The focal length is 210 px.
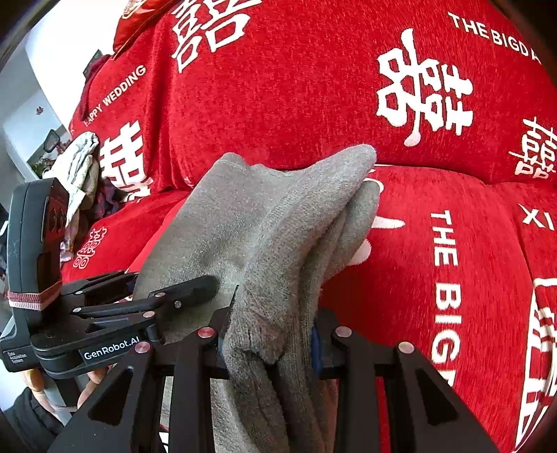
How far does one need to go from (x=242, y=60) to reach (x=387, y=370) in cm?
45.0

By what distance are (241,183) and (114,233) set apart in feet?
1.76

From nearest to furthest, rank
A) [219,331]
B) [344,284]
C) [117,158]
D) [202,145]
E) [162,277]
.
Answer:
1. [219,331]
2. [162,277]
3. [344,284]
4. [202,145]
5. [117,158]

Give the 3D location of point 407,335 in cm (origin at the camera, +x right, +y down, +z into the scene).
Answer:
(12.8, 9.3, 15.8)

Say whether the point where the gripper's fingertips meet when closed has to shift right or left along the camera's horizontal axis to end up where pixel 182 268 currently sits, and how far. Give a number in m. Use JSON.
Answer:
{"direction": "left", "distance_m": 0.075}

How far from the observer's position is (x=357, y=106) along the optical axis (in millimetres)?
276

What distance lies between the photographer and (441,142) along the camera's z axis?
253 millimetres

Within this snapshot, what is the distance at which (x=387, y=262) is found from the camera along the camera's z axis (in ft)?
0.72

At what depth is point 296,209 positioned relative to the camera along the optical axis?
0.10 metres

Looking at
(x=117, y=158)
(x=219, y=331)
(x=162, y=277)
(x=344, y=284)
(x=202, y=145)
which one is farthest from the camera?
(x=117, y=158)

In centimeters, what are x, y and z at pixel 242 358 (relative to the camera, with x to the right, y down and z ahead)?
(-1.2, 4.6, 7.3)

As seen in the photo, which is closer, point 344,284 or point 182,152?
point 344,284

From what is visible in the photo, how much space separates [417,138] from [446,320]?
0.28 m

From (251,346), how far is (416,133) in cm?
37.7

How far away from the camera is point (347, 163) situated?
0.12 metres

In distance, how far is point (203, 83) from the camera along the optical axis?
1.113ft

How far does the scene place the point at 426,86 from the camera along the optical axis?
20.7cm

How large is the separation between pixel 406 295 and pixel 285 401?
0.571ft

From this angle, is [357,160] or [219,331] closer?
[219,331]

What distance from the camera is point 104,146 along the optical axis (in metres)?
0.60

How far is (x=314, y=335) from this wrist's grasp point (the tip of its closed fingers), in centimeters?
4.9

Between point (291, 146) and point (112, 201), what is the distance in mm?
688

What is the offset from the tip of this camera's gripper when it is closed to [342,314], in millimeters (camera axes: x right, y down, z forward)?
(68, 40, 68)

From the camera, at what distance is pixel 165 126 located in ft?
1.53

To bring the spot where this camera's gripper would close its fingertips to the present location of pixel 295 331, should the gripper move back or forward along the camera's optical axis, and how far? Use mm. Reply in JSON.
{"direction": "back", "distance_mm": 43}

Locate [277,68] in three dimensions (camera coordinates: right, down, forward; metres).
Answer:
(0.008, -0.290, 0.282)

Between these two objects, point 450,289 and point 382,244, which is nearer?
point 450,289
